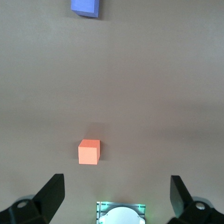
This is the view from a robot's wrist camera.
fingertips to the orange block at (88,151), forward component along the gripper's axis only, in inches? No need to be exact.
16in
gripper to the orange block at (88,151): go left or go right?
Left
